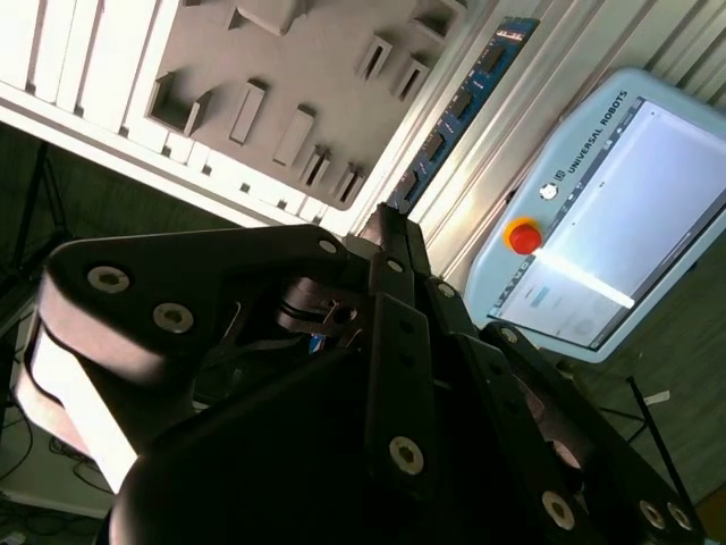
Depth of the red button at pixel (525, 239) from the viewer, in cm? 43.6 cm.
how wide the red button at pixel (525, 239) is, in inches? 1.1 in.
